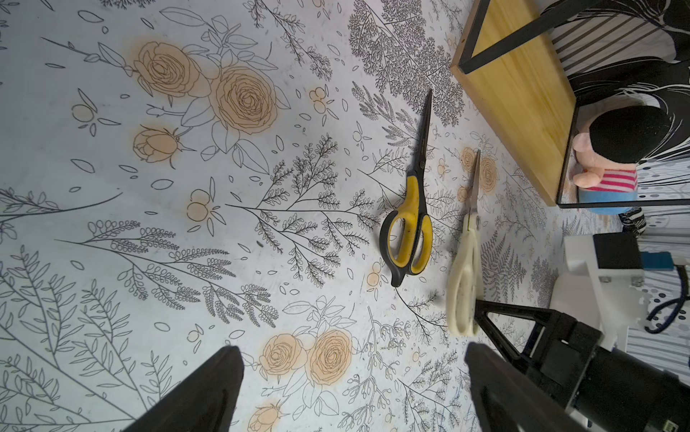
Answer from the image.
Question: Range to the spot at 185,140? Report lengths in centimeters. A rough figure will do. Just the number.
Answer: 14

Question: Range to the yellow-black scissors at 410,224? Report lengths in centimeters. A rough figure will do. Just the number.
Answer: 22

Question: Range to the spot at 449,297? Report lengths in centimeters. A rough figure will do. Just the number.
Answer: 25

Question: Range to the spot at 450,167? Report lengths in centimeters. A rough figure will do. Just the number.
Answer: 26

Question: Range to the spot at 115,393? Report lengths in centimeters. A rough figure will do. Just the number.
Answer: 12

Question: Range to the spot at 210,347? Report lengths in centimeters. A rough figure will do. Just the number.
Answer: 14

